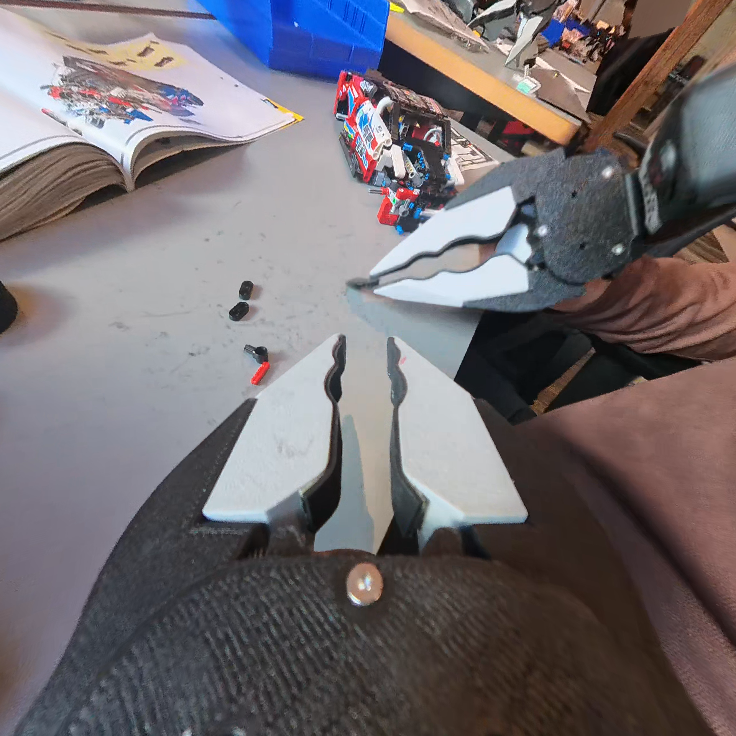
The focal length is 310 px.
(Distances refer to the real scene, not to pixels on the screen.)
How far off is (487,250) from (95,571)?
29.9 centimetres

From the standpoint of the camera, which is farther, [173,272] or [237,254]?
[237,254]

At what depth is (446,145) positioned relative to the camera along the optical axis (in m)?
0.352

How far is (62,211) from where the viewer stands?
200 millimetres

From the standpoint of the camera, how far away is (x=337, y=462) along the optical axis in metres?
0.079

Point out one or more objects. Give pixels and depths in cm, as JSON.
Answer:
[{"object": "grey table", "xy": [159, 258], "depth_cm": 20.7}, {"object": "brown sleeve", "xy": [657, 307], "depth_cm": 26.9}, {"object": "black connector", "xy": [257, 352], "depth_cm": 18.5}, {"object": "open instruction book", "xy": [99, 107], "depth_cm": 22.0}, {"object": "blue bin", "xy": [310, 36], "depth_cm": 43.3}]

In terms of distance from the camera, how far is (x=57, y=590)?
0.113 metres

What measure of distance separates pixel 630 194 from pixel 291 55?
510 mm

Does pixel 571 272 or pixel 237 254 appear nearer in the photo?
pixel 571 272

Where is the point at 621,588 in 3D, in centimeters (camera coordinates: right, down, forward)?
(4.3, 3.8, 5.3)

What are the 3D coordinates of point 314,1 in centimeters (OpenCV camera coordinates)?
(-9.6, -66.6, 56.1)

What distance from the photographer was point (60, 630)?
0.108 m

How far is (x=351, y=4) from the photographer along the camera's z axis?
516 mm

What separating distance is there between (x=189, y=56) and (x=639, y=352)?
0.629 metres

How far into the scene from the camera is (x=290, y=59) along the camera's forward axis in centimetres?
44.8

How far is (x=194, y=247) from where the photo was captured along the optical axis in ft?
0.731

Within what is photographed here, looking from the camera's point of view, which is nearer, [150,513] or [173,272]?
[150,513]

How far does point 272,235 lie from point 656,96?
6634mm
